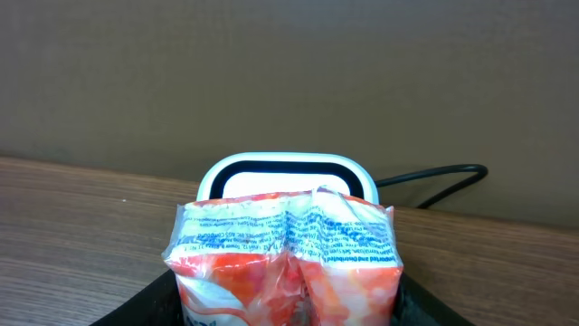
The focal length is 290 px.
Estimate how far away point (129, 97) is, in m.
0.247
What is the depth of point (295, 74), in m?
0.207
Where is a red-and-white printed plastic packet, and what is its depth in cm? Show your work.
Location: (282, 258)
Edge pixels: (163, 256), (398, 256)
Size in the image = 398 - 163 = 235 px
Real size ≈ 5.4 cm
Distance = focal length × real size / size in the image = 290 × 5.4 / 235 = 6.7 cm
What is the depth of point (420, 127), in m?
0.214
